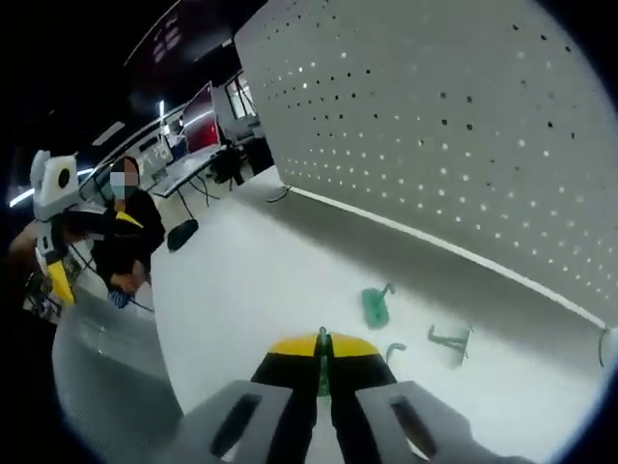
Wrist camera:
### Work out whether the surface at (x=339, y=298) or the perforated mounting plate at (x=463, y=126) is the more distant one.
The surface at (x=339, y=298)

### Which is nearest the camera out of the surface at (x=181, y=184) and the surface at (x=291, y=249)?
The surface at (x=291, y=249)

### Camera-wise, the surface at (x=242, y=214) or the surface at (x=466, y=279), which is closer?
The surface at (x=466, y=279)

### Tell me the distance between the camera and the surface at (x=322, y=207).
36.2 cm

### Measure how far the surface at (x=339, y=298) and the perforated mounting plate at (x=463, y=126) are from each other.
21.7 cm

### Using depth, how far is the surface at (x=466, y=279) from the surface at (x=322, y=207)?
26.1 cm

### What's the z-distance of the surface at (x=473, y=274) from the camera?
18.8 cm

